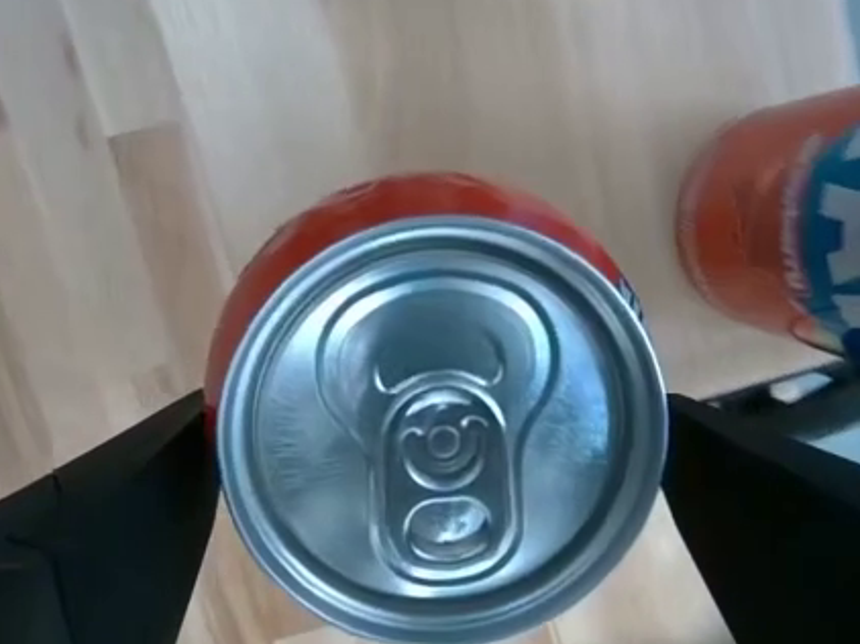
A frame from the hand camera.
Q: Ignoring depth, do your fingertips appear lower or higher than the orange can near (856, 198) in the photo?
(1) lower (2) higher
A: 1
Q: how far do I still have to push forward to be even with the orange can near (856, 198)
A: 2.1cm
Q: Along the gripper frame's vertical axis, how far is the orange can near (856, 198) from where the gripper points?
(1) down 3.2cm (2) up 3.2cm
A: 2
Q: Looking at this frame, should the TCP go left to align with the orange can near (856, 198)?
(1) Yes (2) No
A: 2
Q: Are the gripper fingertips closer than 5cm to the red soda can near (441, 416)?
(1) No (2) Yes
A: 2
